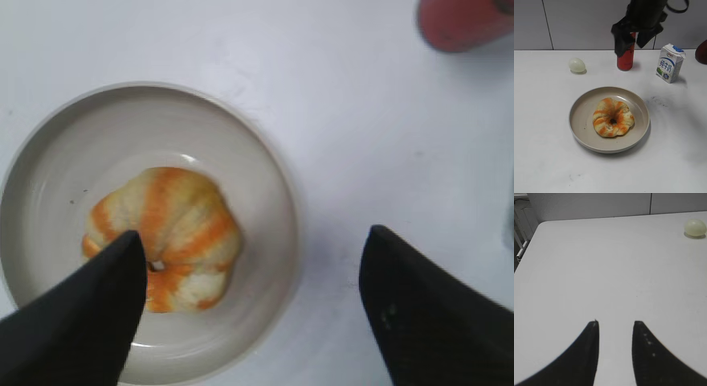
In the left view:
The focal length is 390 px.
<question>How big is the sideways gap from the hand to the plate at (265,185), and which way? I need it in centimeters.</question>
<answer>Right 1.0 centimeters</answer>
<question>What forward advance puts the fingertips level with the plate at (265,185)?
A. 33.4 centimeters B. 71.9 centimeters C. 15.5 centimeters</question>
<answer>C</answer>
